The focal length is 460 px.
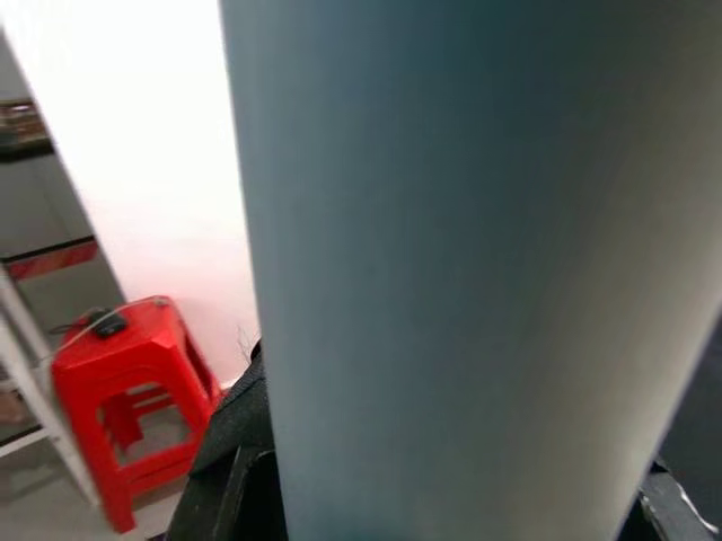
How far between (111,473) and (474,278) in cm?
124.5

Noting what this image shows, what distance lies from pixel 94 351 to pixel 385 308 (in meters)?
1.10

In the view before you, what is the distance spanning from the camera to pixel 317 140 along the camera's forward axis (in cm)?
4.4

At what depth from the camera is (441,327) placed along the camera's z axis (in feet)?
0.15

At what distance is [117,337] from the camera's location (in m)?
1.00

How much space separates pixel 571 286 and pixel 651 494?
0.130ft

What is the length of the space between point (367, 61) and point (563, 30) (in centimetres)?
1.6

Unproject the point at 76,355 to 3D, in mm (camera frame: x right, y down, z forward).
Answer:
(-615, 190, 965)

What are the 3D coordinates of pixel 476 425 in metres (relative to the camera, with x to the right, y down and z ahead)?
(0.013, 0.018, 0.052)

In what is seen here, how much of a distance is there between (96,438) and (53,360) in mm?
200

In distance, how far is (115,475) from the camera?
103.9 centimetres

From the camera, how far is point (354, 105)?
4.1 centimetres

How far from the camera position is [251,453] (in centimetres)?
6.3

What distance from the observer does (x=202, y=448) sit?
6.6cm

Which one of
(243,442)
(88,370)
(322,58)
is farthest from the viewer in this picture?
(88,370)

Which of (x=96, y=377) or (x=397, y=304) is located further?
(x=96, y=377)

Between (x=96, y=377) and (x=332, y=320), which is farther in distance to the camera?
(x=96, y=377)

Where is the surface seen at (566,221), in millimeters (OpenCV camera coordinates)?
(19, -4, 42)

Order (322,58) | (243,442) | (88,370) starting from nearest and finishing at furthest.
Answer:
(322,58) < (243,442) < (88,370)

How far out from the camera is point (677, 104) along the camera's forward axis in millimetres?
39

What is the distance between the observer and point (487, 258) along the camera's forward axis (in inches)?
1.72

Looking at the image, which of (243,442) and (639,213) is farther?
(243,442)

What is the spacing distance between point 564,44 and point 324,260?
0.03 meters
